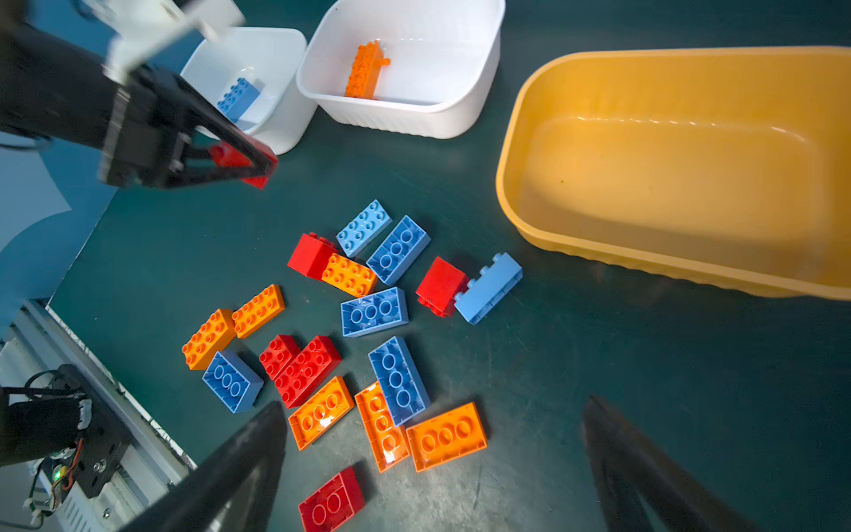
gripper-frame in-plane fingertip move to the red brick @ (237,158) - left by 16 cm, up by 4 cm
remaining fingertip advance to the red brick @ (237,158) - 19 cm
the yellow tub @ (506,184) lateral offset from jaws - right by 7 cm
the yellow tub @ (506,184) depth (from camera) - 26 cm
